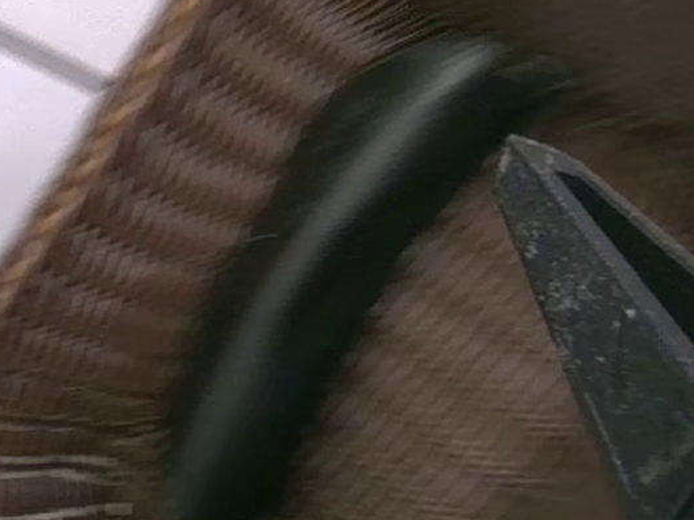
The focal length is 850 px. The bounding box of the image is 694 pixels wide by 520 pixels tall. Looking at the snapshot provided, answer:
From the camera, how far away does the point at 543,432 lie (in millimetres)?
301

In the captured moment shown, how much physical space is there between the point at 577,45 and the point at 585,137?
46 millimetres

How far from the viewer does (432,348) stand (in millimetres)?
318

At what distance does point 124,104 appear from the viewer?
25.8 centimetres

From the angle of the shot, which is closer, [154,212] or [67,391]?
[154,212]

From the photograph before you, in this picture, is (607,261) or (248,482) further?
(248,482)

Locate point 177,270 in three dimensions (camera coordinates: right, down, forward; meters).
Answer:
(-0.064, 0.004, 0.319)

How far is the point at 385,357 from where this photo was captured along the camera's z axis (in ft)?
1.060

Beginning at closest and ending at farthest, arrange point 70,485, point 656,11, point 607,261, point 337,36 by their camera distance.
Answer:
point 607,261
point 656,11
point 337,36
point 70,485

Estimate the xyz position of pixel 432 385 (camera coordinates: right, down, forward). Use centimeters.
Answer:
(2.8, 4.3, 31.6)

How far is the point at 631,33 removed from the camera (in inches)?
9.74

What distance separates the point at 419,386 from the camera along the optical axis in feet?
1.042

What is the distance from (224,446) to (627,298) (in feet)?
0.737

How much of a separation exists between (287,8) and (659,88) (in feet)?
0.376

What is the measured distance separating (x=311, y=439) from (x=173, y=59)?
150 millimetres

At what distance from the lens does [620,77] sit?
0.272 meters

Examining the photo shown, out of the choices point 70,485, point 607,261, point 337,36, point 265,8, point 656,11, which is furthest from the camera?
point 70,485

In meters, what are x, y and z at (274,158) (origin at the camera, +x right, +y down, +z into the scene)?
(-0.027, -0.038, 0.318)

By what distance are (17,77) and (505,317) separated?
0.599 ft

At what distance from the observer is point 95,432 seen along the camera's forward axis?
0.343m

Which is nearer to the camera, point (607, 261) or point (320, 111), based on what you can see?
point (607, 261)

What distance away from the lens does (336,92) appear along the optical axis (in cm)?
31.8

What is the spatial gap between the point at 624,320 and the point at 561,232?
0.018 m
